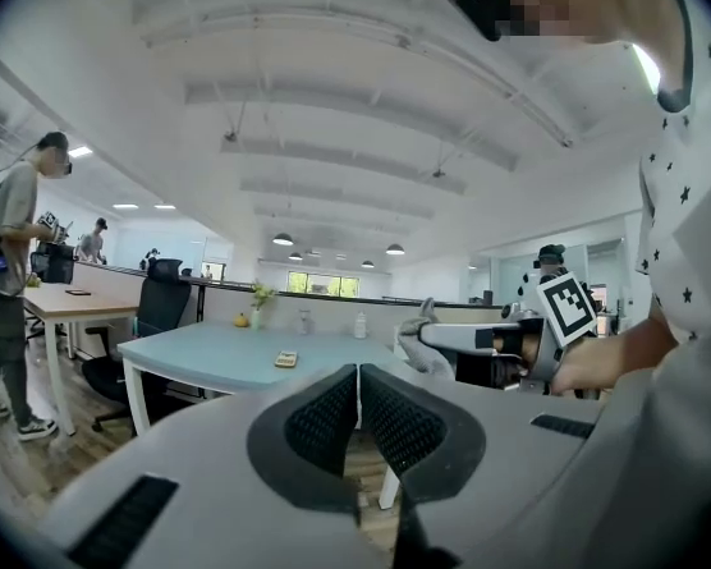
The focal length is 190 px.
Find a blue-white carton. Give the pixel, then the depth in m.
no blue-white carton visible
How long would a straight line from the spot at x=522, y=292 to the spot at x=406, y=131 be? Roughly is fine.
4.6 metres
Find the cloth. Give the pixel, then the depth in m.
x=413, y=329, 0.2 metres
